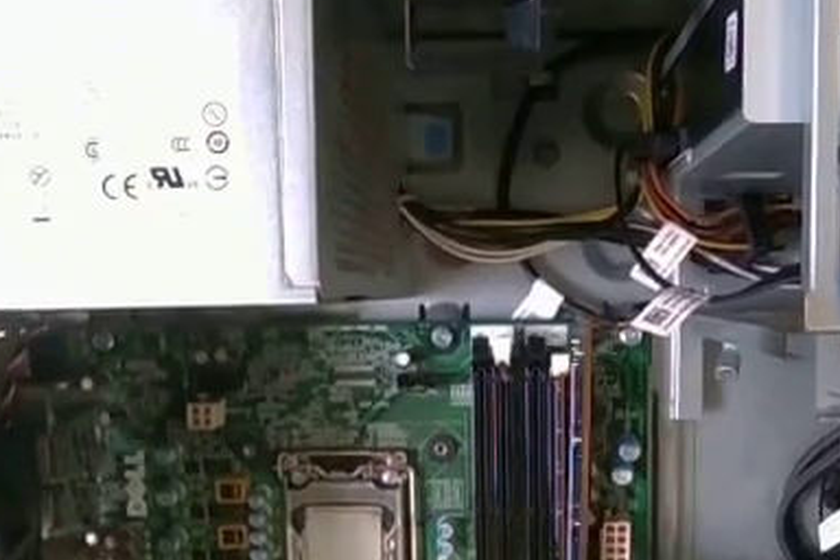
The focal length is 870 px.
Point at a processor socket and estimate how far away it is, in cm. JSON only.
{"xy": [348, 499], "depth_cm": 33.7}
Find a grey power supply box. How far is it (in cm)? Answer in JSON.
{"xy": [77, 125], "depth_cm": 18.7}
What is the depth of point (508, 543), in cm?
33.5
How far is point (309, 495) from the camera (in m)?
0.34
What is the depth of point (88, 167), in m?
0.19
